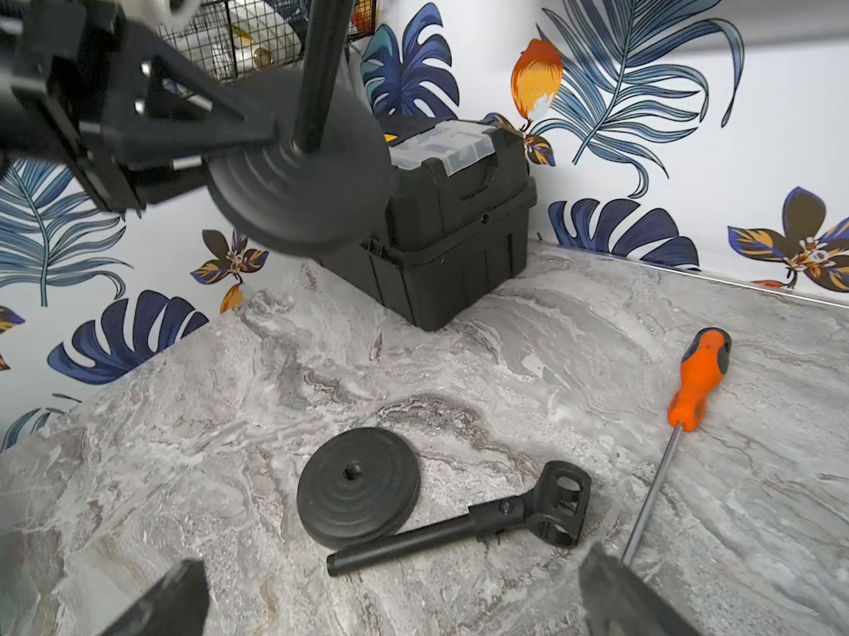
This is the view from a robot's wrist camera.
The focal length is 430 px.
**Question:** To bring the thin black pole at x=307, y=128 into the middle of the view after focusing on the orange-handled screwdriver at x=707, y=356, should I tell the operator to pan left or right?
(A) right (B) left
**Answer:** (B)

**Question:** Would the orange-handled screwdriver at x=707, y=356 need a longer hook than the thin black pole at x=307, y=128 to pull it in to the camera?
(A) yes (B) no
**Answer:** (A)

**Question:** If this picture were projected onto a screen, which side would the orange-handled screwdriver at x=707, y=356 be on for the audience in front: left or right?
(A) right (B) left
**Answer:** (A)

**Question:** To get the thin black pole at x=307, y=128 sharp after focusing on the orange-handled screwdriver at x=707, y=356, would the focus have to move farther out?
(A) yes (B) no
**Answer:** (B)

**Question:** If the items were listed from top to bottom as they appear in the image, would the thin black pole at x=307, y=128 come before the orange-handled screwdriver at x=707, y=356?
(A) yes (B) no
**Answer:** (A)

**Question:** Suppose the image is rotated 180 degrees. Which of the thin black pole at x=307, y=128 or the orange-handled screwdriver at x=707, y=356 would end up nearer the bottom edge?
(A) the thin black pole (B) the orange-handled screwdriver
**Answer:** (A)

